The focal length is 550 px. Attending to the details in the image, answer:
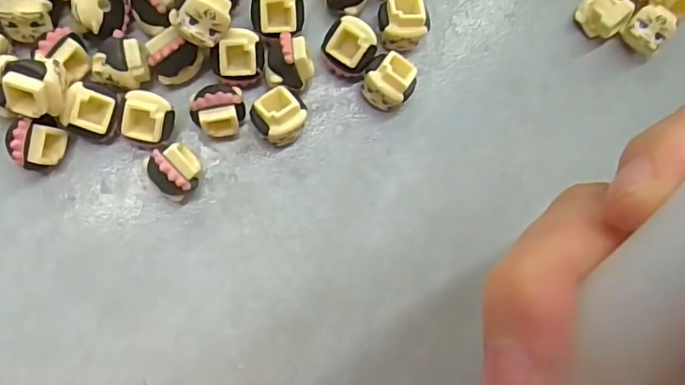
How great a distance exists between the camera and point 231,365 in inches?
6.64

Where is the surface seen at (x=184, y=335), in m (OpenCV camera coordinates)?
(-0.049, 0.044, 0.167)

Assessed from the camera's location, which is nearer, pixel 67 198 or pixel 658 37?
pixel 67 198

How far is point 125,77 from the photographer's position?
0.526 ft

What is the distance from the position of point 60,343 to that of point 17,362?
13 millimetres

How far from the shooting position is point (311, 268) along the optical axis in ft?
0.58

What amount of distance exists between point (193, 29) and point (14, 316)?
100 millimetres

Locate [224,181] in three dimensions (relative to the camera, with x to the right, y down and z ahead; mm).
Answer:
(-37, -4, 174)

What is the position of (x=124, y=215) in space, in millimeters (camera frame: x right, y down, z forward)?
(-68, 7, 169)

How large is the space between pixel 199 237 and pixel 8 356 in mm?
65

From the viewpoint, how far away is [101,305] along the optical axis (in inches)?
6.48

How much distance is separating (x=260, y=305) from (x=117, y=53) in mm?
86

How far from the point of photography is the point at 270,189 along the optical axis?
177 mm

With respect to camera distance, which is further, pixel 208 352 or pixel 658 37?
pixel 658 37

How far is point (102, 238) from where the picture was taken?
0.17 meters

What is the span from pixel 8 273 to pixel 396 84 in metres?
0.13

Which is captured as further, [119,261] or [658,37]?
[658,37]

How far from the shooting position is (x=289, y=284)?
17.5cm

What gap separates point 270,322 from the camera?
172mm

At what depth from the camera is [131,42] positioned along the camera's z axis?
0.528 feet

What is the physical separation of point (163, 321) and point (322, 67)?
0.10 meters
